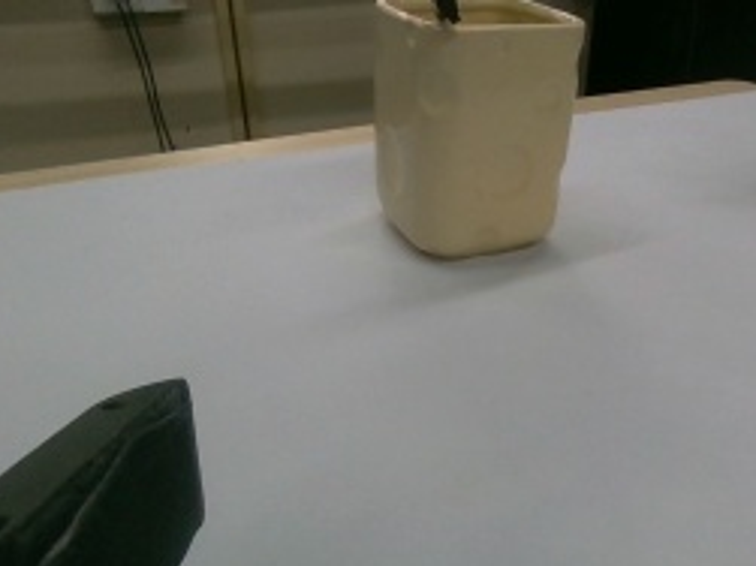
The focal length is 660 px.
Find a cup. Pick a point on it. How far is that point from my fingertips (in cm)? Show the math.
Where the fingertips would meet: pixel (490, 404), depth ≈ 11.4 cm
Cup: pixel (474, 76), depth ≈ 27.4 cm
Forward = object depth - fingertip depth = 27.4 - 11.4 = 16.0 cm
Right of the fingertips ≈ 0.7 cm
Down from the fingertips ≈ -12.7 cm
Distance = sqrt(forward^2 + right^2 + down^2) = sqrt(16.0^2 + 0.7^2 + (-12.7)^2) = 20.4 cm
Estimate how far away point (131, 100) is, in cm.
130.5
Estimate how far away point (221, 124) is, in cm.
144.0
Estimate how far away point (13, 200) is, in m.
0.377
